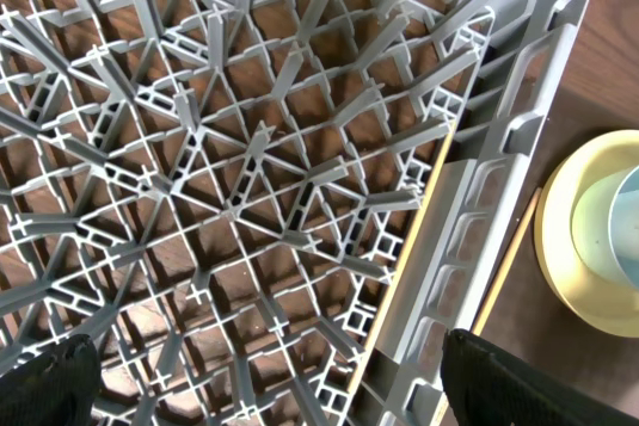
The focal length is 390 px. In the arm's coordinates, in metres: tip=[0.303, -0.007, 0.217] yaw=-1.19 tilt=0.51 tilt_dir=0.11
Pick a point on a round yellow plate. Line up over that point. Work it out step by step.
Round yellow plate: pixel (606, 303)
Going straight down, the gripper lands at: (223, 267)
Gap right in the image ≈ 0.349 m
Gap up in the image ≈ -0.036 m
Image right, in the arm's axes = (cos(yaw), sin(yaw)) = (cos(-1.19), sin(-1.19)) = (0.372, -0.928)
Image up, in the arm's axes = (-sin(yaw), cos(yaw)) = (0.928, 0.372)
Move = gap right × image right + gap up × image up = 0.349 × (0.372, -0.928) + (-0.036) × (0.928, 0.372) = (0.096, -0.337) m
New position = tip + move = (0.303, -0.007) + (0.096, -0.337) = (0.399, -0.344) m
Length of the move = √(0.096² + (-0.337)²) = 0.350 m
Lined up before the move (within 0.02 m)? 0.350 ≥ 0.02, so no
